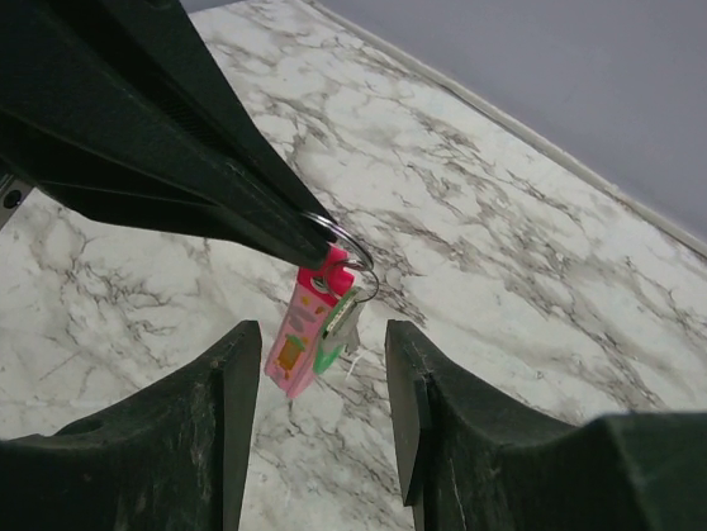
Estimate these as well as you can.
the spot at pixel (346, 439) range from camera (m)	0.356
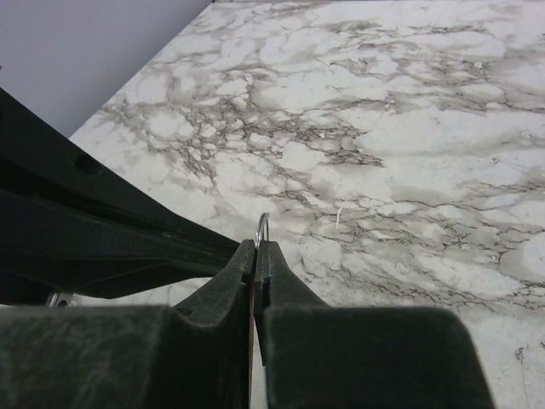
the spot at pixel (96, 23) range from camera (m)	0.627
